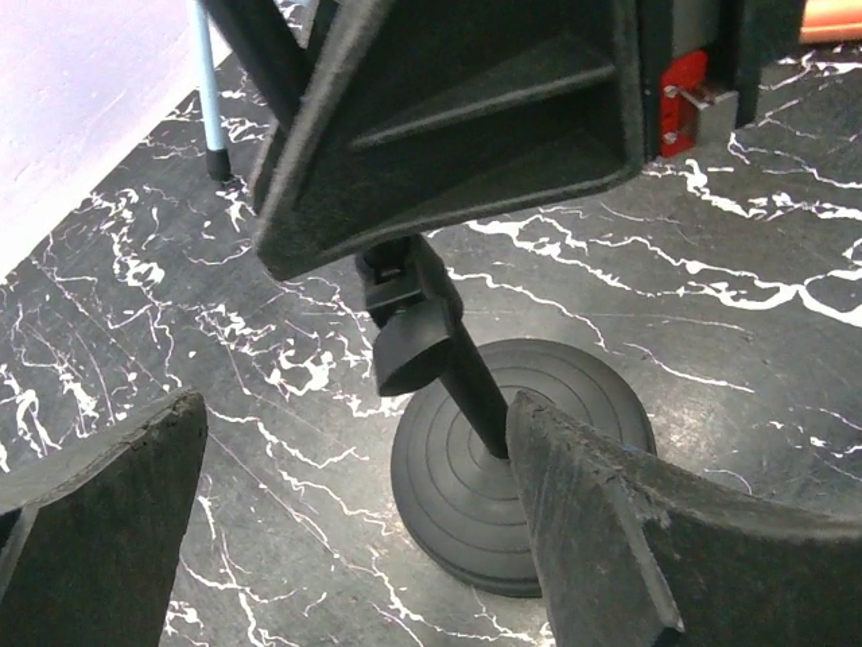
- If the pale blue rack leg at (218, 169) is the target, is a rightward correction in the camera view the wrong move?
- Yes
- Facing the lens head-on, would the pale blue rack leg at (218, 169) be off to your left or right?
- Right
